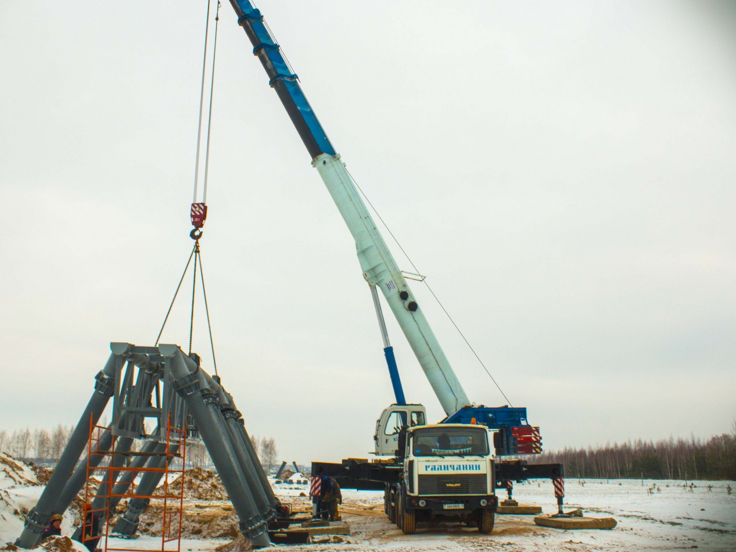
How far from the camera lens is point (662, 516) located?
17955 millimetres

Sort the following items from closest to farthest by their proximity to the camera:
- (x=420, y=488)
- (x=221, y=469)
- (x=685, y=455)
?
(x=221, y=469) < (x=420, y=488) < (x=685, y=455)

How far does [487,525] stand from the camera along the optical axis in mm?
13604

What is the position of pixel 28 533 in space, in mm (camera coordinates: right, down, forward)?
(-6104, 4627, 11084)

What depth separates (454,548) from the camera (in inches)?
453

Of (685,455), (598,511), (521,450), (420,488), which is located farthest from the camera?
(685,455)

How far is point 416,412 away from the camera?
55.1 ft

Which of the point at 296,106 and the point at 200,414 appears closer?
the point at 200,414

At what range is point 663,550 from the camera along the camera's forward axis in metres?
11.1

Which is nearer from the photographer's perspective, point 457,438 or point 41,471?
point 457,438

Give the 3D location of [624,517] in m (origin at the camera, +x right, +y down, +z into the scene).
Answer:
(7.02, 6.63, 17.82)

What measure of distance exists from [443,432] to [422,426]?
1.54ft

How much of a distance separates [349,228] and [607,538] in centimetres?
961

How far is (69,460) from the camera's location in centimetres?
1144

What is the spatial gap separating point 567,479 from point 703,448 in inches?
1785

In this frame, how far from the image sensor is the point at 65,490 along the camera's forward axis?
11.6 m

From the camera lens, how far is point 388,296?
56.3 ft

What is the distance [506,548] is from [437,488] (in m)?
2.12

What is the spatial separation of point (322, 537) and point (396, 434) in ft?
14.3

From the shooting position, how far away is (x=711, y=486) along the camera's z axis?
37.5 m

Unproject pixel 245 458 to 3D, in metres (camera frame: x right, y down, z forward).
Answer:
(-2.54, 3.77, 12.94)

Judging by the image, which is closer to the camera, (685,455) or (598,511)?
(598,511)

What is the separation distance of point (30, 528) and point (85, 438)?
181 cm
